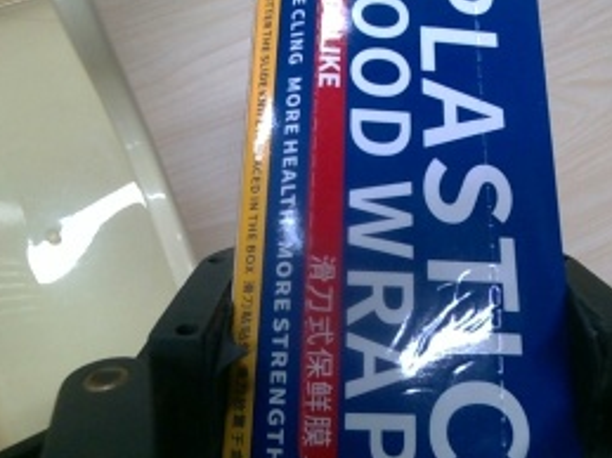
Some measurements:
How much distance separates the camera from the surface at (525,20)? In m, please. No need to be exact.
Maybe 0.10 metres.
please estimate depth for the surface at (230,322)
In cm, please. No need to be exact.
Depth: 8 centimetres.
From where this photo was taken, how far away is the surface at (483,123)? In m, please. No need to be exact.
0.09 metres, roughly.
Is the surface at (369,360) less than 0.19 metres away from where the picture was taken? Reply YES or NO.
YES
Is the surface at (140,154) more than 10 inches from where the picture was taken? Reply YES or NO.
NO
